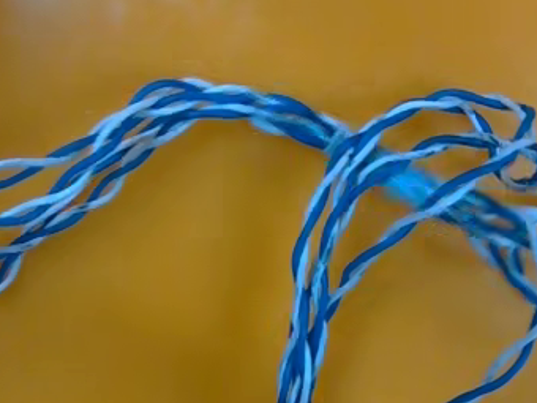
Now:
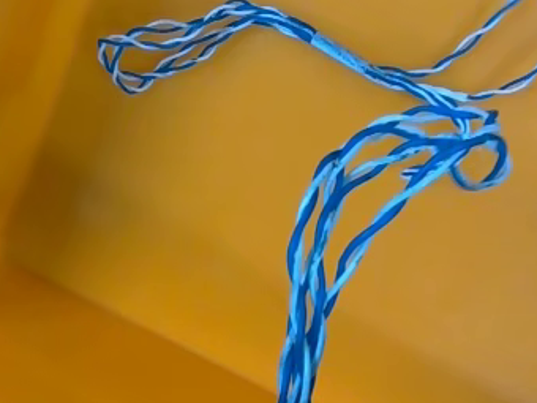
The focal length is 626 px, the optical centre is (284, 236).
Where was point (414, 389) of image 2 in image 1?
out of view
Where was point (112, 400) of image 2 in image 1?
out of view
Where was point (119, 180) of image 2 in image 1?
out of view
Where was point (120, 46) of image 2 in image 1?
out of view
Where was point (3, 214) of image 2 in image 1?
out of view
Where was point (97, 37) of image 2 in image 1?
out of view
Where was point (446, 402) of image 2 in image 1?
out of view
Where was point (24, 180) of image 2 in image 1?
out of view
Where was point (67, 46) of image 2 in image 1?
out of view
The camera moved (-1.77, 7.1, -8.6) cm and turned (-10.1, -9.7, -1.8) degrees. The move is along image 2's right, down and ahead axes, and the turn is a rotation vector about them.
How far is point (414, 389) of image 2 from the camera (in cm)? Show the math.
Match in image 1: out of view, so can't triangulate
Estimated depth ≈ 24.4 cm
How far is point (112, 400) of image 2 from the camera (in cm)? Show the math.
Match in image 1: out of view, so can't triangulate
Estimated depth ≈ 21.3 cm
